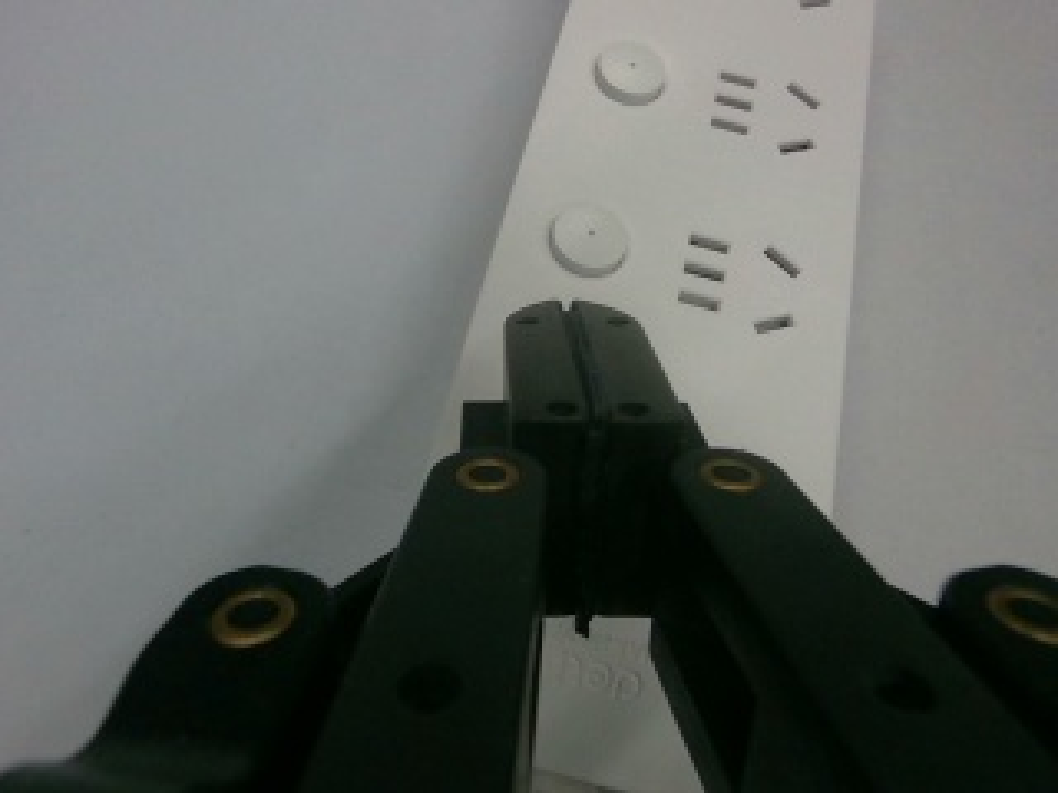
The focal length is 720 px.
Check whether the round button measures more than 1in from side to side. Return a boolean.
False
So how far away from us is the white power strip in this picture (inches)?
5.6in
